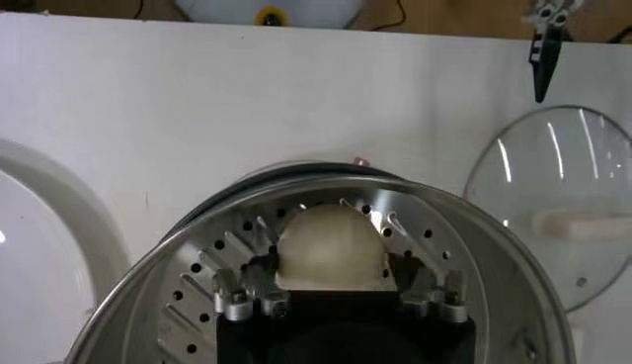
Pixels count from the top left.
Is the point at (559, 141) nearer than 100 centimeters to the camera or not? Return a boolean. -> true
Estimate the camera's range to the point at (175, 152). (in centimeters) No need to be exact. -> 35 centimeters
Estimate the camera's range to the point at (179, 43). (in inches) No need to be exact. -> 13 inches
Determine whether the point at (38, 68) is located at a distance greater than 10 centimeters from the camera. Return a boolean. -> true
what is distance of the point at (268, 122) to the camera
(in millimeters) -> 363 millimeters
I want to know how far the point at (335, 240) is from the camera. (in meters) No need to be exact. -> 0.23 meters
